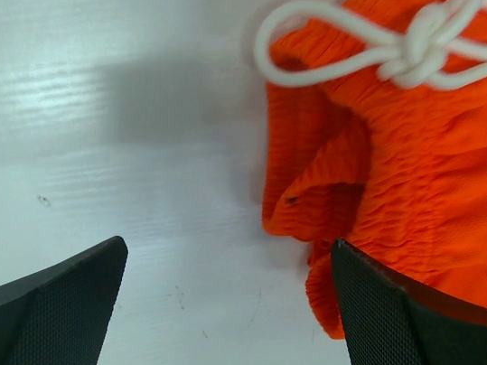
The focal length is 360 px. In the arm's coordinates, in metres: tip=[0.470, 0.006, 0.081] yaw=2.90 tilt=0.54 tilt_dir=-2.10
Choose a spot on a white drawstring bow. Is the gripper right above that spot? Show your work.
White drawstring bow: at (404, 41)
Spot straight below the gripper: (212, 194)
Gap right in the picture ≈ 0.071 m
Gap up in the picture ≈ 0.079 m
Picture right, in the arm's axes = (cos(yaw), sin(yaw)) = (cos(2.90), sin(2.90)) = (-0.971, 0.239)
Picture up, in the arm's axes = (-sin(yaw), cos(yaw)) = (-0.239, -0.971)
Move = gap right × picture right + gap up × picture up = 0.071 × (-0.971, 0.239) + 0.079 × (-0.239, -0.971) = (-0.088, -0.060) m
Goal = tip + move = (0.470, 0.006) + (-0.088, -0.060) = (0.382, -0.054) m
Distance to move = √((-0.088)² + (-0.060)²) = 0.107 m
Lined up (within 0.02 m)? 0.107 ≥ 0.02, so no
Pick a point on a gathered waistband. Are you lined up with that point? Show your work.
Gathered waistband: at (404, 182)
Spot straight below the gripper: (212, 194)
Gap right in the picture ≈ 0.084 m
Gap up in the picture ≈ 0.020 m
Picture right, in the arm's axes = (cos(yaw), sin(yaw)) = (cos(2.90), sin(2.90)) = (-0.971, 0.239)
Picture up, in the arm's axes = (-sin(yaw), cos(yaw)) = (-0.239, -0.971)
Move = gap right × picture right + gap up × picture up = 0.084 × (-0.971, 0.239) + 0.020 × (-0.239, -0.971) = (-0.086, 0.001) m
Goal = tip + move = (0.470, 0.006) + (-0.086, 0.001) = (0.384, 0.007) m
Distance to move = √((-0.086)² + 0.001²) = 0.086 m
Lined up (within 0.02 m)? 0.086 ≥ 0.02, so no
